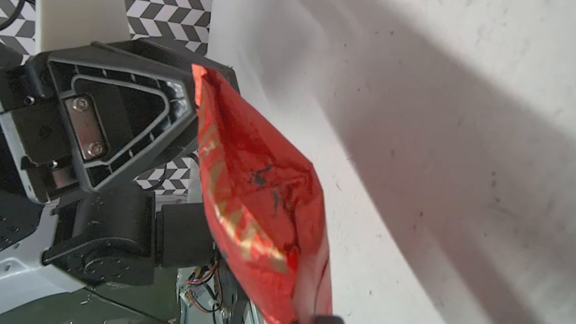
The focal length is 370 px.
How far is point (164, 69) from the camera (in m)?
0.164
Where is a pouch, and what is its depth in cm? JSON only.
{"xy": [251, 187], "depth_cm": 9.8}
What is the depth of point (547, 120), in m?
0.083
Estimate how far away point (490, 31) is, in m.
0.096
